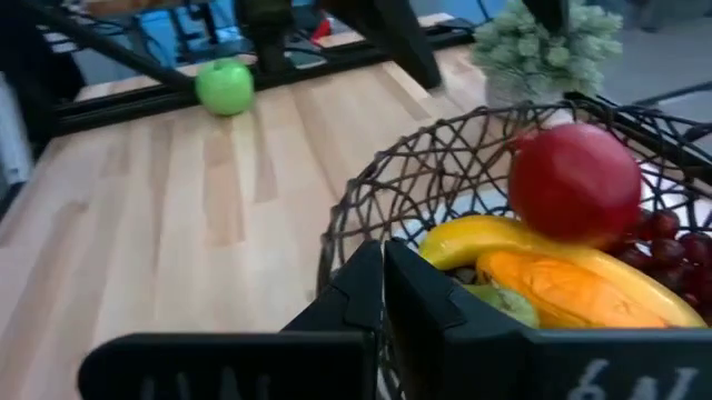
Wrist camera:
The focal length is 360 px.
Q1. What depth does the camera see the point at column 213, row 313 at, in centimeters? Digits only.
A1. 30.1

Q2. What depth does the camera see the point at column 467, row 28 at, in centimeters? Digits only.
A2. 66.2

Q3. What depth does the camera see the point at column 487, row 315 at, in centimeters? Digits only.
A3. 6.2

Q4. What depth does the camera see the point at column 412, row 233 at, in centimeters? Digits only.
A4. 34.3

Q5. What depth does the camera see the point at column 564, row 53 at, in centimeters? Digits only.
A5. 36.4

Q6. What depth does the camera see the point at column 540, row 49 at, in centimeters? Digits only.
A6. 38.2

